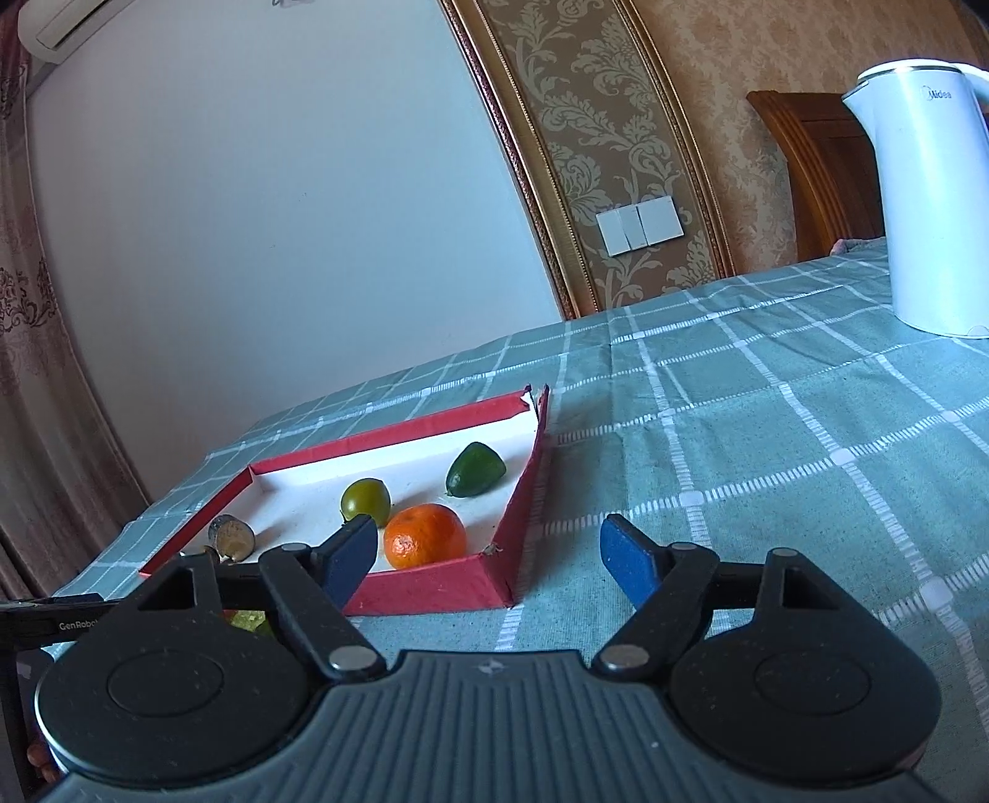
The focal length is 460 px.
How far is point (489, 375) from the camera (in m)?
0.556
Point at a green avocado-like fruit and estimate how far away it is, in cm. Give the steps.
Position in the image: (475, 472)
Edge pixels: (453, 495), (494, 451)
Apparent span = √((494 − 453)² + (495 − 451)²) = 60 px
Actual span ≈ 4.0 cm
Depth = focal length × actual span ÷ apparent span = 460 × 4.0 ÷ 60 = 30.7 cm
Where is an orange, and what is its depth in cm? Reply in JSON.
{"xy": [424, 533], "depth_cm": 22.8}
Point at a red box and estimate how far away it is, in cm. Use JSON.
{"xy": [286, 497], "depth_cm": 41.2}
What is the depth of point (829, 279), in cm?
44.9
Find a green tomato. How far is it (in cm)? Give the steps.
Position in the image: (369, 497)
Edge pixels: (342, 496), (390, 505)
Apparent span = √((390 − 342)² + (505 − 496)²) = 49 px
Actual span ≈ 3.3 cm
Depth = focal length × actual span ÷ apparent span = 460 × 3.3 ÷ 49 = 31.0 cm
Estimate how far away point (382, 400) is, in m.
0.638
